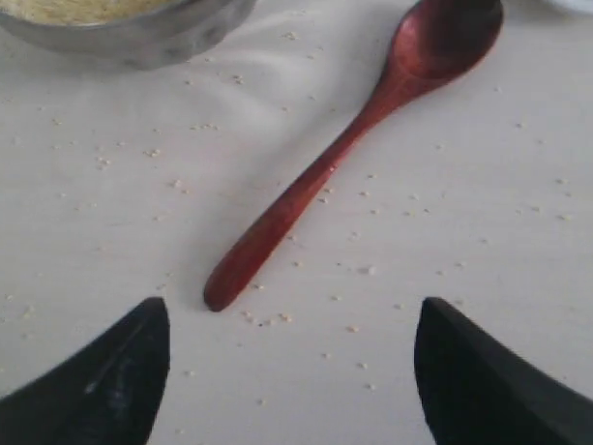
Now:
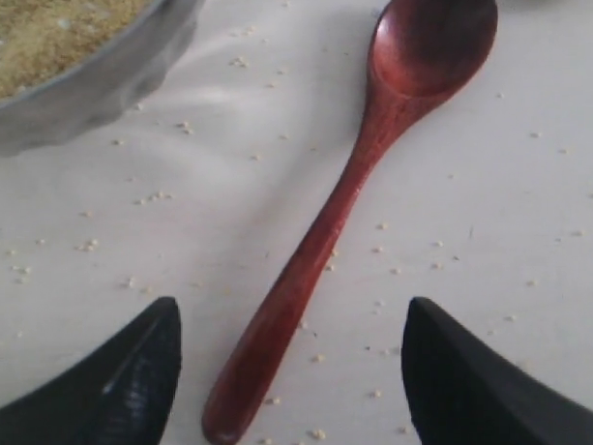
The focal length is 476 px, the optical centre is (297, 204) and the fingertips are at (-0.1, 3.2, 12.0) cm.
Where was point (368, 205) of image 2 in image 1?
[363, 158]
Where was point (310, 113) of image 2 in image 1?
[336, 82]
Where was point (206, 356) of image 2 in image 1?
[216, 245]
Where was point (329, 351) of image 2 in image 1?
[308, 260]
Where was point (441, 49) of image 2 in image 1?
[450, 43]
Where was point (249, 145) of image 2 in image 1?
[283, 100]
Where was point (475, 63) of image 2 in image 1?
[476, 57]
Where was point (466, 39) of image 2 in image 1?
[472, 37]
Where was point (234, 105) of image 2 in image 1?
[280, 68]
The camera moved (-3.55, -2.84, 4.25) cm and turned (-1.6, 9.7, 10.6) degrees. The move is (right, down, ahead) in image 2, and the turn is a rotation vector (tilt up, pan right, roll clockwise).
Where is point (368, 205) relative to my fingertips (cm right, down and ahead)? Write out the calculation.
Match in image 1: (363, 158)
Lens distortion: small
Corrected for the turn = (363, 158) rotated by (1.6, -9.7, -10.6) degrees = (272, 141)
Parallax in x = 272 - 368 = -96 px
Pixels from centre = 272 - 297 = -25 px
Depth = (focal length × move right - pixels from centre × move ahead) / parallax = (476 × (-3.55) - (-25) × 4.25) / (-96) = (-1689.8 - (-106.25)) / (-96) = -1583.55 / (-96) = 16.5 cm
Right of the camera = (x - centre x) × depth / focal length = (368 - 297) × 16.5 / 476 = 2.5 cm
Down from the camera = (y - centre y) × depth / focal length = (205 - 204) × 16.5 / 476 = 0.0 cm
Offset = (right, down, depth) - fingertips = (2.5, 0.0, 16.5) - (-0.1, 3.2, 12.0) = (2.6, -3.2, 4.5) cm
Between the fingers? no
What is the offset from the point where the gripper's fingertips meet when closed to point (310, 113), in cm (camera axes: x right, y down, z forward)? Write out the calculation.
Match in image 1: (336, 82)
Lens distortion: small
Corrected for the turn = (336, 82) rotated by (1.6, -9.7, -10.6) degrees = (231, 70)
Parallax in x = 231 - 310 = -79 px
Pixels from centre = 231 - 297 = -66 px
Depth = (focal length × move right - pixels from centre × move ahead) / parallax = (476 × (-3.55) - (-66) × 4.25) / (-79) = (-1689.8 - (-280.5)) / (-79) = -1409.3 / (-79) = 17.8 cm
Right of the camera = (x - centre x) × depth / focal length = (310 - 297) × 17.8 / 476 = 0.5 cm
Down from the camera = (y - centre y) × depth / focal length = (113 - 204) × 17.8 / 476 = -3.4 cm
Offset = (right, down, depth) - fingertips = (0.5, -3.4, 17.8) - (-0.1, 3.2, 12.0) = (0.6, -6.6, 5.8) cm
Between the fingers? no
